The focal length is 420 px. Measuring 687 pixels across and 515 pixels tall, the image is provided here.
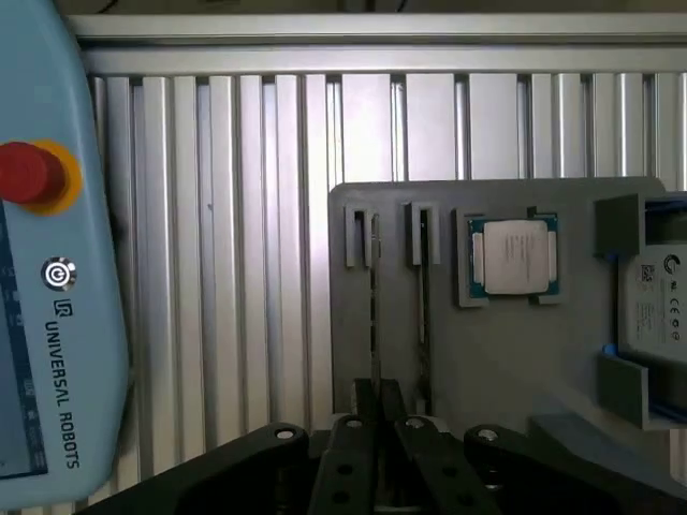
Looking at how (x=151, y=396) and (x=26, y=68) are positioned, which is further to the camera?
(x=151, y=396)

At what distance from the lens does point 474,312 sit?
0.834 ft

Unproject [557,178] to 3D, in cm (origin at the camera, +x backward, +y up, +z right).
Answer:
(-25.6, 5.1, 13.1)

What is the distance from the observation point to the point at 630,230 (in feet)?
0.736

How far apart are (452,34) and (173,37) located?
17.1cm

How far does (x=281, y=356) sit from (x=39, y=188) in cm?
15.4

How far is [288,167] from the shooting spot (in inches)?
10.22

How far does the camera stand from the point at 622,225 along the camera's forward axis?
0.231 meters

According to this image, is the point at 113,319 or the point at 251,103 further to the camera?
the point at 251,103

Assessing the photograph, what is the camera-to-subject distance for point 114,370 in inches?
8.72

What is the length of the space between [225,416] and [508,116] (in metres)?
0.255

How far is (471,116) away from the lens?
26.2 cm

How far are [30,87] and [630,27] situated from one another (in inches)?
13.65

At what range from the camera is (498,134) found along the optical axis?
262 millimetres

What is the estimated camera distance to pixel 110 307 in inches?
8.68

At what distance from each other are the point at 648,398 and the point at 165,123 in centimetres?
32.0

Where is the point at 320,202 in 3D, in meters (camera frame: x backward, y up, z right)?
(-0.259, 0.037, -0.014)

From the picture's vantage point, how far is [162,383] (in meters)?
0.255

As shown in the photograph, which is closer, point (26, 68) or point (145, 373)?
point (26, 68)

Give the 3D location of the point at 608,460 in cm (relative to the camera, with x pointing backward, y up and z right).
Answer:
(-19.6, -9.3, 12.5)

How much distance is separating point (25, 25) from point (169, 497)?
245mm
